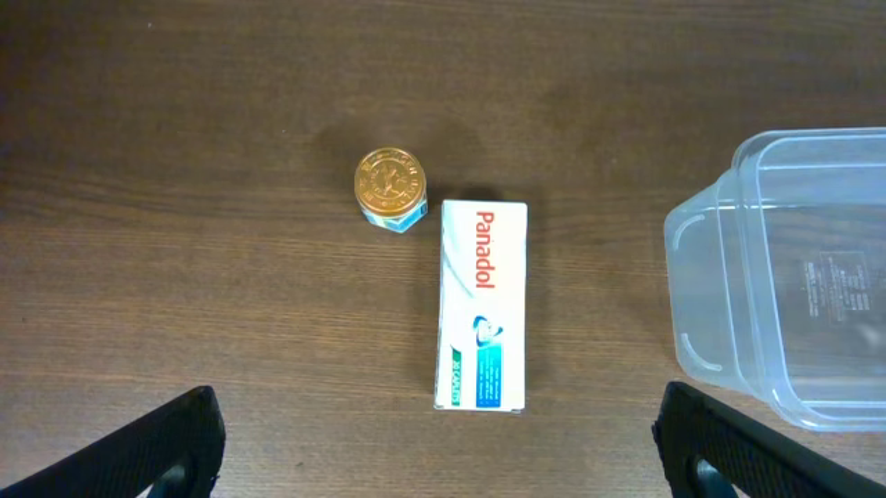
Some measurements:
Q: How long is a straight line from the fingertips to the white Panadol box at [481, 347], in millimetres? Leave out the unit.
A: 161
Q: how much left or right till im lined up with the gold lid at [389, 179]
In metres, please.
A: left by 0.03
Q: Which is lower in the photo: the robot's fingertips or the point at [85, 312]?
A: the robot's fingertips
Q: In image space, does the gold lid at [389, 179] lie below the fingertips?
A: no
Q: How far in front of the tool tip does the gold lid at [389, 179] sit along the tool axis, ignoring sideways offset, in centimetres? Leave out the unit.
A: 17
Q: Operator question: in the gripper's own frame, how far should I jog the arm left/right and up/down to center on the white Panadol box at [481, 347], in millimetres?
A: right by 21, down by 89
